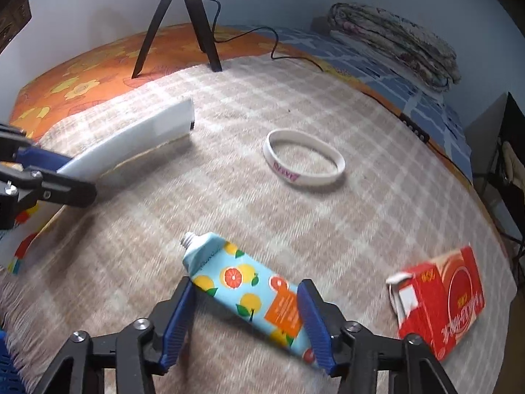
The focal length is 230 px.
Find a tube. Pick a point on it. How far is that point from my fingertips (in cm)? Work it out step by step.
Where the fingertips would meet: pixel (246, 285), depth ≈ 12.9 cm
Tube: pixel (246, 290), depth ≈ 11.6 cm
Ahead = object depth − fingertip depth = 11.6 − 12.9 = -1.3 cm
Right of the fingertips ≈ 0.0 cm
Down from the fingertips ≈ 0.0 cm
Distance = √(ahead² + right² + down²) = √((-1.3)² + 0.0² + 0.0²) = 1.3 cm
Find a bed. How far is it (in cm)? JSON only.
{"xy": [170, 225], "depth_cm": 14.0}
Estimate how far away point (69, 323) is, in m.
0.099
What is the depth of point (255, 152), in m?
0.184
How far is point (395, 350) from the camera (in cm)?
6.0
